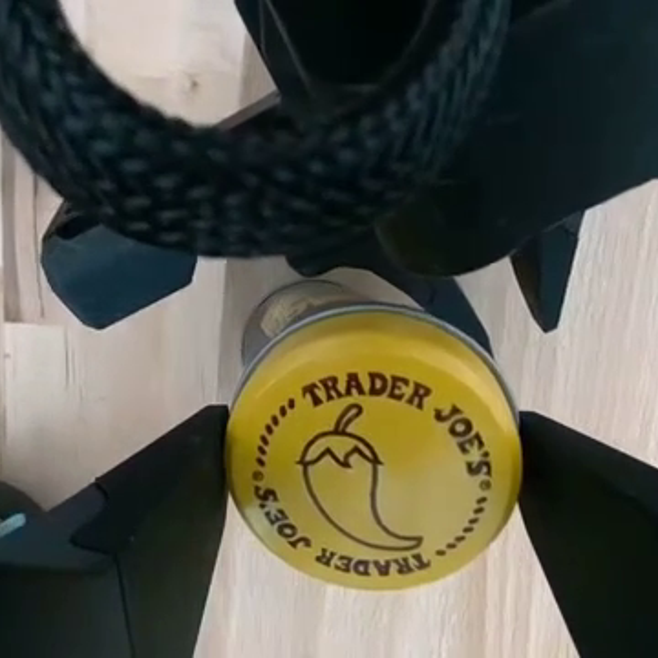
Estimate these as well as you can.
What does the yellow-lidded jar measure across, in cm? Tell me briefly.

Maybe 5 centimeters.

